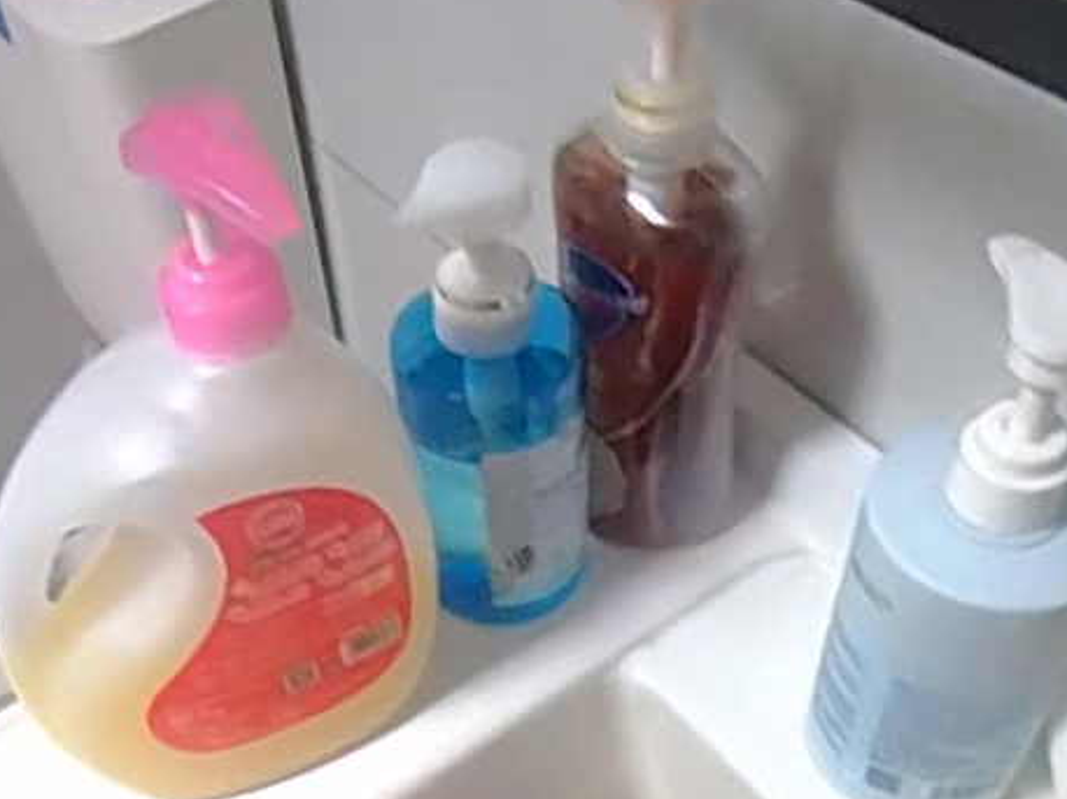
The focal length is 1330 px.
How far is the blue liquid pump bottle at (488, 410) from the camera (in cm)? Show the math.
Endpoints: (457, 139), (519, 624)
Actual size: about 17.3 cm
Size in the image = sqrt((519 - 457)^2 + (624 - 139)^2) = 489 px
Distance = focal length * actual size / size in the image = 1330 * 17.3 / 489 = 47.1 cm
